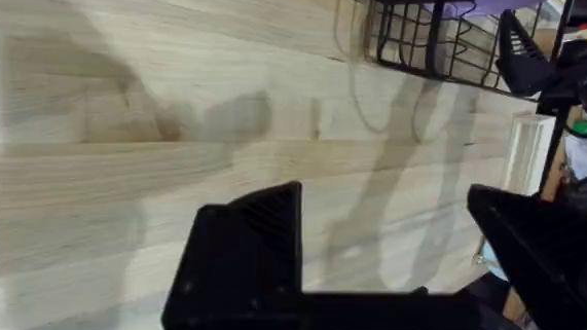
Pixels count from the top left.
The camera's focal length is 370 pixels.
**Less than 580 mm from the camera: is that where the rack located at <429, 44> is?
(1) Yes
(2) No**
1

**How much more distant than the spot at pixel <56, 214> is the spot at pixel <400, 60>?
(1) 470 mm
(2) 218 mm
(3) 101 mm**
2

**Let me check the distance from the rack located at <429, 44> to the spot at pixel <400, 60>.
(1) 251 mm
(2) 129 mm**
2

**What's the depth of the spot at pixel <328, 74> in this frame?
(1) 165 mm
(2) 412 mm
(3) 261 mm
(4) 650 mm**
2

